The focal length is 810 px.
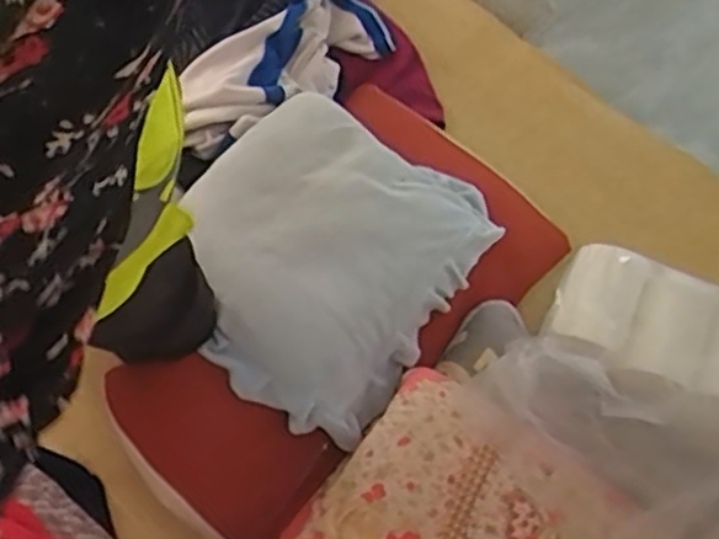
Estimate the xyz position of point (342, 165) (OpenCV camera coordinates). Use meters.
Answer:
(-0.023, -0.141, 1.098)

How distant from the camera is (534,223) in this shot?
1.27m

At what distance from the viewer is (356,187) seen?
1.09m

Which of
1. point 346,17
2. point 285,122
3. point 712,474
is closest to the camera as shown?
point 712,474

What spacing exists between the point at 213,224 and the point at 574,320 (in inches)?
18.66

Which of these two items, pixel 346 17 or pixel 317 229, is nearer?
pixel 317 229

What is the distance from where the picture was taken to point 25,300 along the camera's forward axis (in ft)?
0.73

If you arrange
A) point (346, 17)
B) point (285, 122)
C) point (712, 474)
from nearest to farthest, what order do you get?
1. point (712, 474)
2. point (285, 122)
3. point (346, 17)

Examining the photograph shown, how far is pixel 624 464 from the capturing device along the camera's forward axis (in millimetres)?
946

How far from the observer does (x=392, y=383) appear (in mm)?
1086

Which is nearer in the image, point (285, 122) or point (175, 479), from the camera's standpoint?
point (175, 479)

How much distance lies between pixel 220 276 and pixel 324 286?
13.4cm

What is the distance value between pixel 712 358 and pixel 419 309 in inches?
14.43

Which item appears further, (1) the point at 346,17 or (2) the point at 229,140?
(1) the point at 346,17

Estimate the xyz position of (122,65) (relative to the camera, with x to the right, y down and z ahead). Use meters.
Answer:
(-0.048, -0.041, 0.162)

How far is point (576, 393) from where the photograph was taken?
91.6 cm

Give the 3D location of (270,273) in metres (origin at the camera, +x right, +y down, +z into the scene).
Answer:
(-0.116, 0.006, 1.045)

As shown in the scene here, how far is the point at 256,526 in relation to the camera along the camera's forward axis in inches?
40.56

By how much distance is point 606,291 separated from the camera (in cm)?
105.2

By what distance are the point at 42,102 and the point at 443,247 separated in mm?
950

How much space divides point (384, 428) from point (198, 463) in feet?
0.80

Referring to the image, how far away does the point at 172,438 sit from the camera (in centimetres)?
102.5

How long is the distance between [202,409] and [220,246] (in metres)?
0.21
